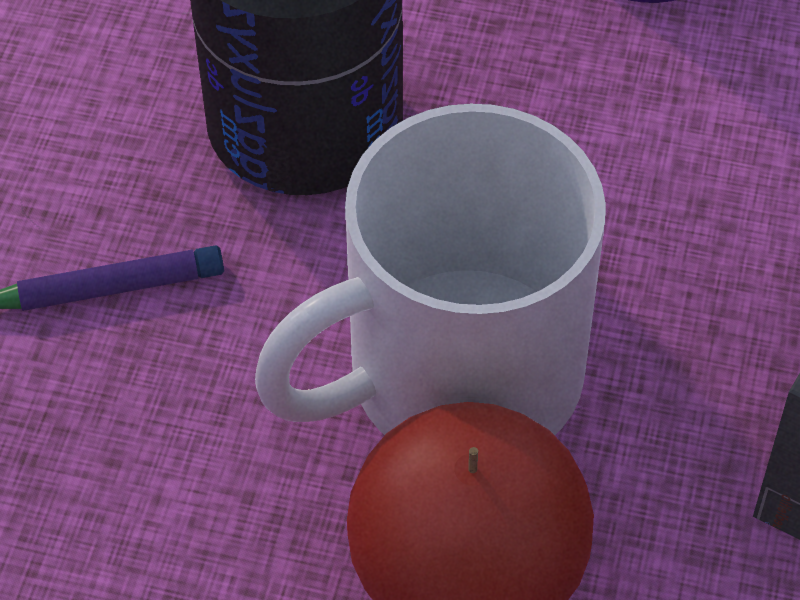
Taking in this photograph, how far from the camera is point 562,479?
23.16 inches

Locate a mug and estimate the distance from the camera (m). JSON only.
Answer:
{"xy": [458, 242], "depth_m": 0.679}

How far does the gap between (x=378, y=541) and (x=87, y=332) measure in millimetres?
150

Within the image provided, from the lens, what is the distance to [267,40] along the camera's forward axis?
642mm

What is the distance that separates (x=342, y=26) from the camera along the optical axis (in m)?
0.642

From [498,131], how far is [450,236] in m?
0.057

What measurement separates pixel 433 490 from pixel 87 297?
0.164 metres

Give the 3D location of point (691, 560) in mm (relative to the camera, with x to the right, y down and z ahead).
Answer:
(89, 79, 637)

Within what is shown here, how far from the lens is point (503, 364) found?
0.607 m

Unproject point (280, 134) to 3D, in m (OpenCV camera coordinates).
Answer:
(-0.039, -0.054, 0.681)

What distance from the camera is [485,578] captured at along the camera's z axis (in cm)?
57.4

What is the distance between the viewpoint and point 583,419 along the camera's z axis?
0.665m

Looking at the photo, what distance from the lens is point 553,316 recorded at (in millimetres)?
597

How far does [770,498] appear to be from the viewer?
2.070 feet

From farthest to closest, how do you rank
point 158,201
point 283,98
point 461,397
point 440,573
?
point 158,201, point 283,98, point 461,397, point 440,573

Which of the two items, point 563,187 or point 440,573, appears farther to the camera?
point 563,187

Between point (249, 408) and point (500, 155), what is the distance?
115mm

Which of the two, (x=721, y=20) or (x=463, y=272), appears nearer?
(x=463, y=272)
